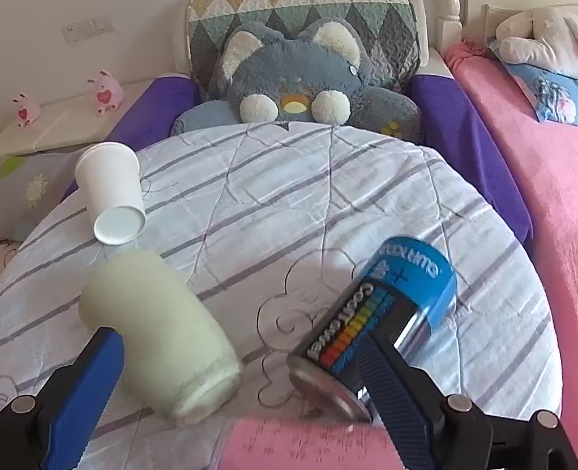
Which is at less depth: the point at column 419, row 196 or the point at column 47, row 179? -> point at column 419, row 196
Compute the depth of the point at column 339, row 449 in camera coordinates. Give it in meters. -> 0.141
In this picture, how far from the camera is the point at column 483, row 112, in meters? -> 0.728
